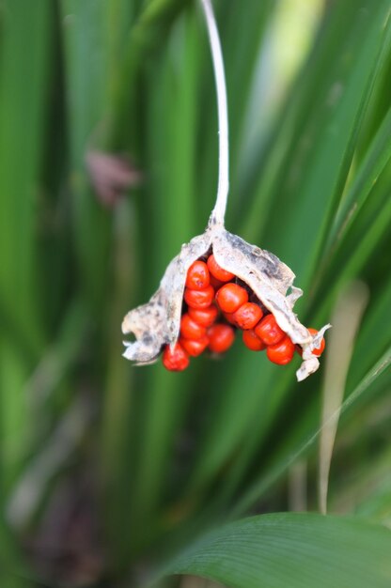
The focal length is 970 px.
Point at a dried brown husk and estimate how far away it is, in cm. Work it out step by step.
Location: (237, 262)
Edge pixels: (126, 315), (299, 288)
Apparent span = √((299 - 126)² + (315 - 288)²) = 175 px
Real span ≈ 5.3 cm
Depth = focal length × real span / apparent span = 970 × 5.3 / 175 = 29.4 cm
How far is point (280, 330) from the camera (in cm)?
29.3
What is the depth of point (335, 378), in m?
0.370
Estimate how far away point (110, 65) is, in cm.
38.1
